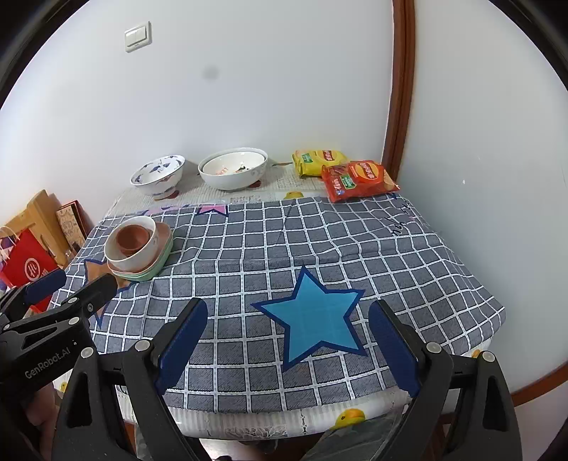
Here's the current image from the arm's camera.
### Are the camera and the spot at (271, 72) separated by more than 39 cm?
yes

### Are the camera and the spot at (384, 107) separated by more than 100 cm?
no

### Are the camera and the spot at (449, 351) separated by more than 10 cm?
yes

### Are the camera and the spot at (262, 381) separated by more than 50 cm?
no

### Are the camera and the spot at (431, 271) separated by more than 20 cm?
yes

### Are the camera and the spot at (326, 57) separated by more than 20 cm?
yes

